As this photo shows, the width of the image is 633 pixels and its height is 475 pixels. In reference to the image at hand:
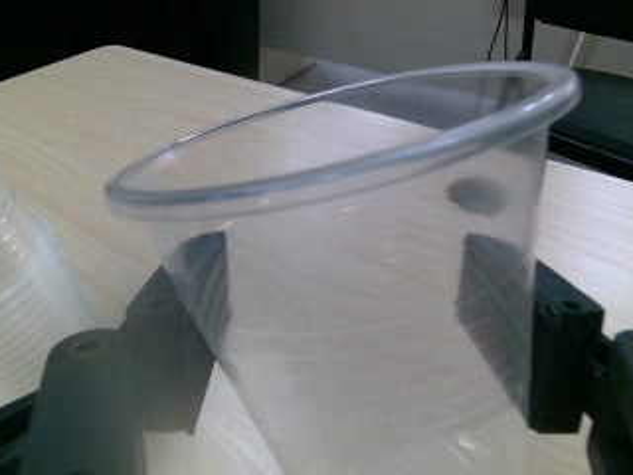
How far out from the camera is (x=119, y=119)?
0.434 meters

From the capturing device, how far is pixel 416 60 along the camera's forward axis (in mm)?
1499

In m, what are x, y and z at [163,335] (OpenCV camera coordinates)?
(-0.027, 0.017, 0.074)

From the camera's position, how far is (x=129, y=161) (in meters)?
0.375

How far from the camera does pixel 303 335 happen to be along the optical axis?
0.229 ft

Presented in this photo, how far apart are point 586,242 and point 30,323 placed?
32.9 centimetres

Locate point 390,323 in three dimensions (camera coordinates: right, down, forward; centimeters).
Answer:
(1.2, 1.4, 6.9)

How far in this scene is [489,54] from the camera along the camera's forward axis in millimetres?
1306

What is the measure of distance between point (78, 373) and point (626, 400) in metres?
0.077

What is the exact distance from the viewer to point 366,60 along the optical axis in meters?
1.596

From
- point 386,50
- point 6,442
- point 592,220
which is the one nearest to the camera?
point 6,442

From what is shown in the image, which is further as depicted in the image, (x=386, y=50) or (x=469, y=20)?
(x=386, y=50)

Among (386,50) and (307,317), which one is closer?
(307,317)

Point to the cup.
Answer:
(345,169)

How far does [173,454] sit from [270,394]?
0.145m

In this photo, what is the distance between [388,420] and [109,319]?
21.8cm

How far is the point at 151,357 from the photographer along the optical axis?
0.242ft

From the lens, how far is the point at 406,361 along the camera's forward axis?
70 mm
